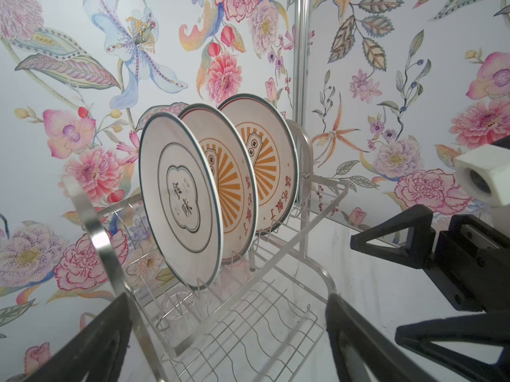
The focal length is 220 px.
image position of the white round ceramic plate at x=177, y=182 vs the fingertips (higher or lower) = higher
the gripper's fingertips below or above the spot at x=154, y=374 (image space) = above
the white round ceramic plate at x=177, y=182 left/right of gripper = left
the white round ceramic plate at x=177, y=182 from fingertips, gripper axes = left by 2.4 inches, down by 1.2 inches, forward by 7.3 inches
